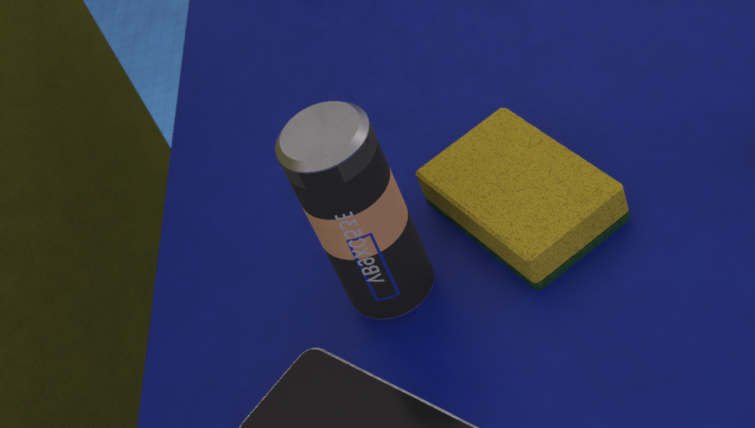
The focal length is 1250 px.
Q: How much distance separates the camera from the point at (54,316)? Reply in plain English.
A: Along the camera's viewing axis, the point at (54,316) is 118.3 centimeters out.
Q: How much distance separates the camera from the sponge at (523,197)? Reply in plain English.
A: Along the camera's viewing axis, the sponge at (523,197) is 72.9 centimeters out.
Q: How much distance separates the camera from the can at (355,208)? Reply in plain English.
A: Along the camera's viewing axis, the can at (355,208) is 66.7 centimeters out.
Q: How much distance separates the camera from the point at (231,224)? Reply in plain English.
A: Along the camera's viewing axis, the point at (231,224) is 83.7 centimeters out.
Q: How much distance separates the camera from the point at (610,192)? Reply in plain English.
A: Along the camera's viewing axis, the point at (610,192) is 71.0 centimeters out.
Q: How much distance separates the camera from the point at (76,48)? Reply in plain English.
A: Along the camera's viewing axis, the point at (76,48) is 138.7 centimeters out.
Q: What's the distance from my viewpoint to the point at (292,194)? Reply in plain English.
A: Along the camera's viewing axis, the point at (292,194) is 83.8 centimeters out.
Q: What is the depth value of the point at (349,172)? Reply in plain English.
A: The estimated depth of the point at (349,172) from the camera is 65.1 centimeters.
